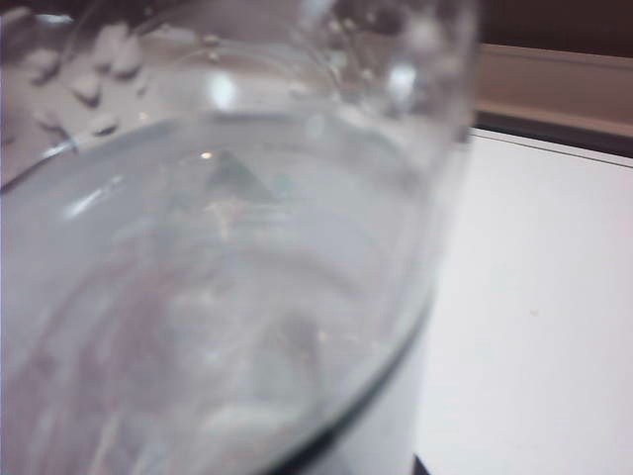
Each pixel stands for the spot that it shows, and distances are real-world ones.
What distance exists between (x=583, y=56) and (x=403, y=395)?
38.2 centimetres

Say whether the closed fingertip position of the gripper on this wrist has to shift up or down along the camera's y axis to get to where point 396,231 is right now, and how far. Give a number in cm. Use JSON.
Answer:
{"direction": "up", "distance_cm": 4.0}

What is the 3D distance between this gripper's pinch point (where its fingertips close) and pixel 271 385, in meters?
0.100

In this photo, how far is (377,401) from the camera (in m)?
0.186

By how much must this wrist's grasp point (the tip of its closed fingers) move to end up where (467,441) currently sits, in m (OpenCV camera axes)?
(0.062, 0.037, 0.068)

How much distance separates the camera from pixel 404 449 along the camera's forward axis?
81 mm

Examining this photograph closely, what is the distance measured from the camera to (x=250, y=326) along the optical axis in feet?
0.717

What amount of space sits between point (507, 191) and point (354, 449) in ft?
0.720

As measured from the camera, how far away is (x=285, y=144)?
403 millimetres

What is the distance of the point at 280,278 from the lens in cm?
25.0

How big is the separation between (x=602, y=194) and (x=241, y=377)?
0.274m

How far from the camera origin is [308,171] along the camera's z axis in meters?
0.360

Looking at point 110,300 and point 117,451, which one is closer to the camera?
point 117,451

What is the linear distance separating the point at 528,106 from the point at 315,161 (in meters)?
0.238

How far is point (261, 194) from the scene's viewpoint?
12.97 inches

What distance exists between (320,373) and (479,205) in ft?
0.555

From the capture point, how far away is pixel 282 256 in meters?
0.266

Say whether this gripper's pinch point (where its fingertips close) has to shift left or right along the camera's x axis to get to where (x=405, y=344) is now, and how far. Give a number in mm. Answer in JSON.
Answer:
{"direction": "right", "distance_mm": 48}

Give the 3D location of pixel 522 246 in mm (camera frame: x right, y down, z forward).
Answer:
(117, 6, 263)

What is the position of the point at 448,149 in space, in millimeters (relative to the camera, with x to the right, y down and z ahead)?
(109, -74, 388)

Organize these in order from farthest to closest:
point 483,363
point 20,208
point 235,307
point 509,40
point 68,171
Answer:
point 509,40 → point 68,171 → point 20,208 → point 235,307 → point 483,363

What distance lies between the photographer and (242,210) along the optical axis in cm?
31.0

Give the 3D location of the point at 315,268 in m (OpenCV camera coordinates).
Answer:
(-0.004, 0.019, 0.258)

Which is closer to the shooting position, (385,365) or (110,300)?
(385,365)

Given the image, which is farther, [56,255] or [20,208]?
[20,208]

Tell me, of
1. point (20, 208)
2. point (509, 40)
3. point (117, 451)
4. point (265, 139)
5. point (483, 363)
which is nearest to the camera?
point (117, 451)

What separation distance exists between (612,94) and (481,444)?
385 mm
